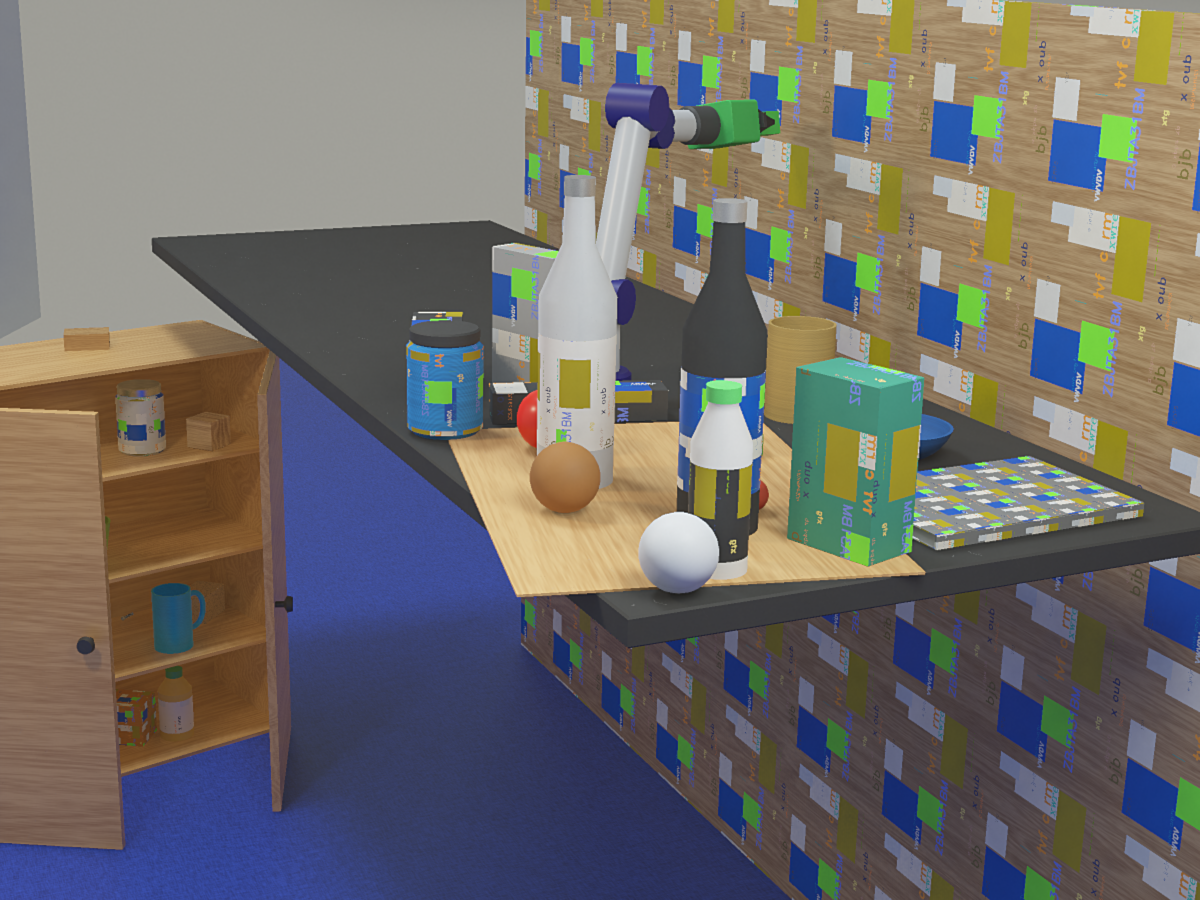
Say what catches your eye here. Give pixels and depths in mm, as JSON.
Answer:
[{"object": "mug", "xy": [790, 353], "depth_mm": 1949}, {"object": "book", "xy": [1009, 502], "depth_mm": 1657}]

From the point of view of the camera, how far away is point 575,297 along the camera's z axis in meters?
1.66

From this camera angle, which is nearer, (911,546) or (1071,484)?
(911,546)

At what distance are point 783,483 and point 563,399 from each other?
24.2 cm

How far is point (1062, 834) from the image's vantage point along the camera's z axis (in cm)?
205.7

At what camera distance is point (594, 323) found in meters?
1.67

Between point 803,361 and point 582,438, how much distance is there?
36.3cm

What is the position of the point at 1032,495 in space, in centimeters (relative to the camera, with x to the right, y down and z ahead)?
(41.6, 4.4, 168.0)

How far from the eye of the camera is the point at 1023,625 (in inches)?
82.04

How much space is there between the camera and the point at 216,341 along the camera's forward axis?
3028 millimetres

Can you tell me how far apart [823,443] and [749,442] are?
0.321 ft

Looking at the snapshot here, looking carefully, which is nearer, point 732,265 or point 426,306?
point 732,265

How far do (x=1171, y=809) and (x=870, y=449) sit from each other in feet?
2.21

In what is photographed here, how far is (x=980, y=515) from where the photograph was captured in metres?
1.62

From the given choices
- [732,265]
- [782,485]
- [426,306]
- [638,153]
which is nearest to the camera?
[732,265]

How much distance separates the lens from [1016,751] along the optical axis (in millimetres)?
2122

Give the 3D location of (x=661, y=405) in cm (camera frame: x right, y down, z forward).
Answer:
(6.9, -5.0, 196.4)

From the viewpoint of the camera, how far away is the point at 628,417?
1962 millimetres
